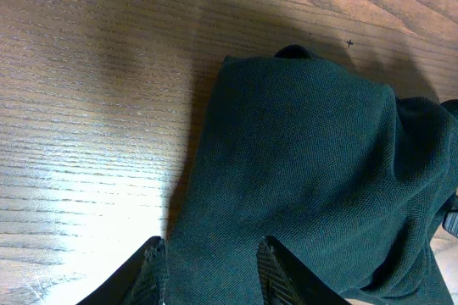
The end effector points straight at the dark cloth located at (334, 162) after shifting 6.0 cm to the right and 0.9 cm up.
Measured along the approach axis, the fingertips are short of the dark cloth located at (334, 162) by 4.8 cm.
